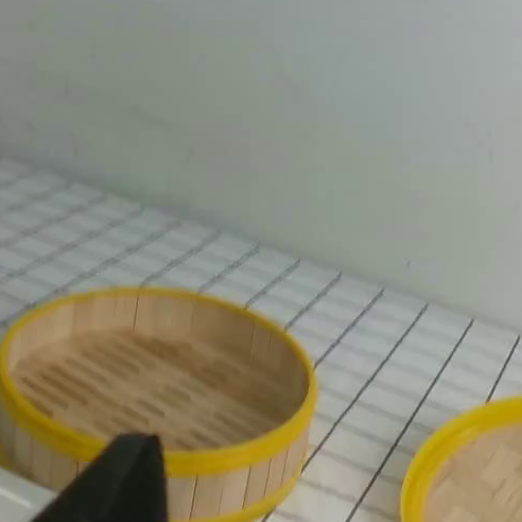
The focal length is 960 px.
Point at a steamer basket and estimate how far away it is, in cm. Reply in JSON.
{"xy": [157, 361], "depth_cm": 75.2}
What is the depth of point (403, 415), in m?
0.788
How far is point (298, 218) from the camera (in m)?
1.027
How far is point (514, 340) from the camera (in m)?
0.946
